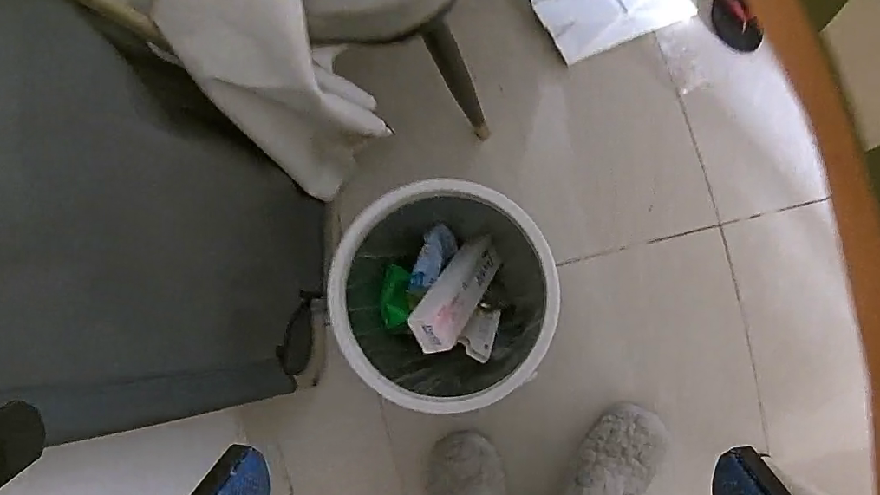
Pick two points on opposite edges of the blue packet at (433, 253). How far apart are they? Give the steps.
Real size: about 9.1 cm
Endpoints: (408, 291), (449, 229)
Size in the image = sqrt((449 - 408)^2 + (291 - 229)^2) = 74 px
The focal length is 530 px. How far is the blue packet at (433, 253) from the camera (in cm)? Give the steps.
Depth = focal length * real size / size in the image = 530 * 9.1 / 74 = 65.2 cm
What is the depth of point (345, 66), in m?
0.836
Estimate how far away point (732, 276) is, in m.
0.744
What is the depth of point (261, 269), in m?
0.657
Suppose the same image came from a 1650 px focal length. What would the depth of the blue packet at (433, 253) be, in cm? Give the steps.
Depth = focal length * real size / size in the image = 1650 * 9.1 / 74 = 202.9 cm
